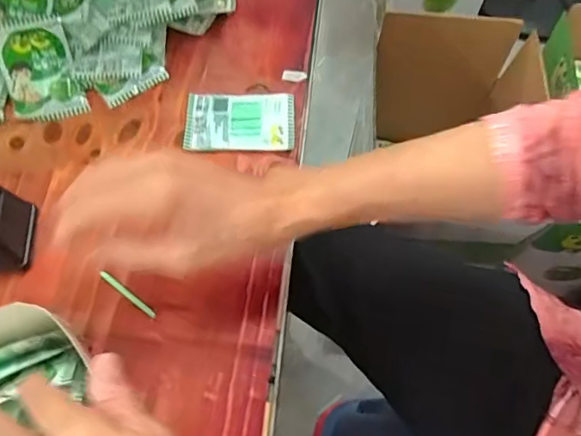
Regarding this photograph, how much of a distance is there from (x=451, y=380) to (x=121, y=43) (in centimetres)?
48.1

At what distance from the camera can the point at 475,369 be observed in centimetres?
51.9

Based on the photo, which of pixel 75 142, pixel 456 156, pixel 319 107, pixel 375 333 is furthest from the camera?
pixel 319 107

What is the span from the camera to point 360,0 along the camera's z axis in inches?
53.76

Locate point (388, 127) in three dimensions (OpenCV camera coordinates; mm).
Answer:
(188, -175, 976)

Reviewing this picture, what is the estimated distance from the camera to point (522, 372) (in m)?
0.505

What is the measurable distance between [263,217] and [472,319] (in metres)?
0.309

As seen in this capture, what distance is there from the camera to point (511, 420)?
494 mm

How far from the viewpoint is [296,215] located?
33.3 centimetres

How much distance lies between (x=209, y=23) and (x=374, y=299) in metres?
0.341

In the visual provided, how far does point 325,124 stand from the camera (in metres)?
1.217

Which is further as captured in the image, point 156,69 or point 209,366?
point 156,69

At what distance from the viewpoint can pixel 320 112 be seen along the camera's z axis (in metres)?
1.213

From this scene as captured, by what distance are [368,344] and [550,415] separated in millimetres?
199

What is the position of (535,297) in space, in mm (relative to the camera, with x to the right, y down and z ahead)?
(243, 79, 503)

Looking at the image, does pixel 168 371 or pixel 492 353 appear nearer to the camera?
pixel 168 371

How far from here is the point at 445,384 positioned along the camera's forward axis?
1.712ft

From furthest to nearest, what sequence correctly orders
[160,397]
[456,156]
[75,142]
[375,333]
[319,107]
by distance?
1. [319,107]
2. [375,333]
3. [75,142]
4. [160,397]
5. [456,156]

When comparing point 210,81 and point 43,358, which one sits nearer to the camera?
point 43,358

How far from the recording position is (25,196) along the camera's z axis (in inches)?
18.12

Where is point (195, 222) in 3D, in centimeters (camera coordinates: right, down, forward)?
(-5.9, 0.3, 31.4)

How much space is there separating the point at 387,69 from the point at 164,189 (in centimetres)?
64.8

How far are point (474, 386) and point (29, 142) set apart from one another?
0.500 metres
